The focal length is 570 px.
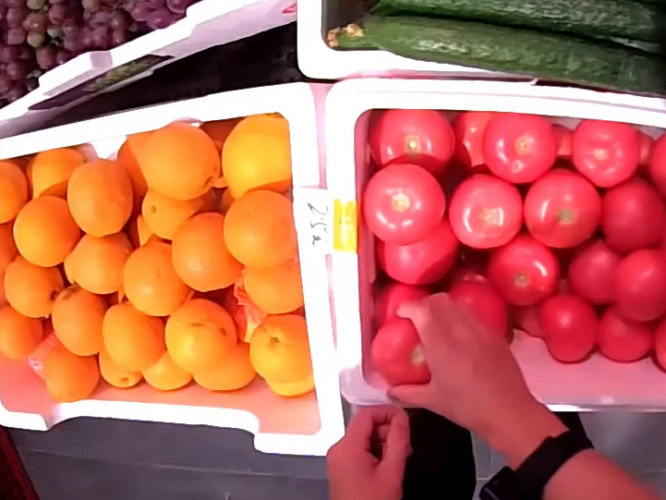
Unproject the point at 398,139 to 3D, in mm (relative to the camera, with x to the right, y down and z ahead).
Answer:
(56, -98, 493)

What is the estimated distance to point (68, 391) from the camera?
674 millimetres

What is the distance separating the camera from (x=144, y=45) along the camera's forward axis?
1.831 feet

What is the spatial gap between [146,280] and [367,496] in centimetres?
31.0

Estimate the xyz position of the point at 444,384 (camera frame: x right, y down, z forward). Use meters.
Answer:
(0.089, 0.108, 0.440)

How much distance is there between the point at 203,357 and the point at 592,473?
39.3 centimetres

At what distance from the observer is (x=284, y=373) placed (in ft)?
1.83

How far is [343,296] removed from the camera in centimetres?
49.7

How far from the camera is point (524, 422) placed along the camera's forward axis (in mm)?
389

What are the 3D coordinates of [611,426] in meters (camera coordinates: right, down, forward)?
(0.555, 0.348, 1.003)

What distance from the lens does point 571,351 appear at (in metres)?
0.52

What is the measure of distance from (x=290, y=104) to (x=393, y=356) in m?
0.23

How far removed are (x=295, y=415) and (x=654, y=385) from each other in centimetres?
39.0

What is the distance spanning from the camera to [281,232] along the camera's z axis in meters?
0.50

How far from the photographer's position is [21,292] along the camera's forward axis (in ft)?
2.04

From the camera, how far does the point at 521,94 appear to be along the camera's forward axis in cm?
43.0

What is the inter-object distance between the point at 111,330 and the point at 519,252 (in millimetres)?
447
